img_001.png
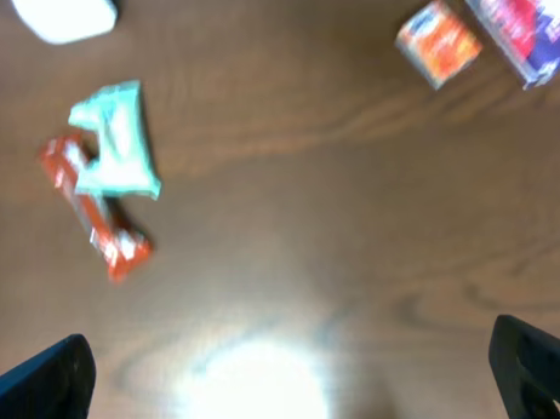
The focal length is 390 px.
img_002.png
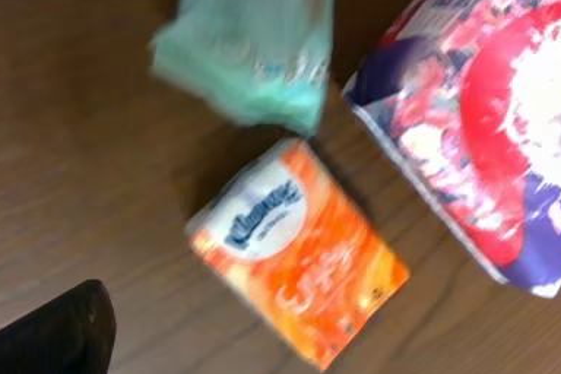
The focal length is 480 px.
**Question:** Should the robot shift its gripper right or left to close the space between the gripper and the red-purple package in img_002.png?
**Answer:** right

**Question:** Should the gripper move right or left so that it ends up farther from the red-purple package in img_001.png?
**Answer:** left

